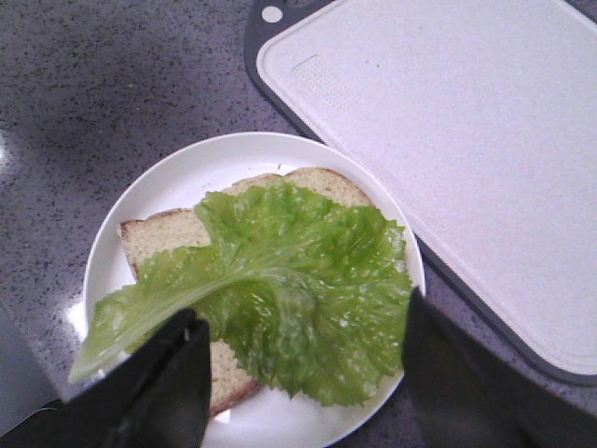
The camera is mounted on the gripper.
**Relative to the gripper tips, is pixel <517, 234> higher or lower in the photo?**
higher

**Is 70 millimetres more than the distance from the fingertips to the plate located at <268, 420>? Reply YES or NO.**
NO

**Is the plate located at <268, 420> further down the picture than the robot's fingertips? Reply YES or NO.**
YES

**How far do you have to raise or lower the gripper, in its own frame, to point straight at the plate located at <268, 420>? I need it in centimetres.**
down 10.6

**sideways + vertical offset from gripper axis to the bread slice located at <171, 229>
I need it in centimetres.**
left 7.3; down 2.6

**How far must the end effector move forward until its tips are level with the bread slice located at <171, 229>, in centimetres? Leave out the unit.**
13.6

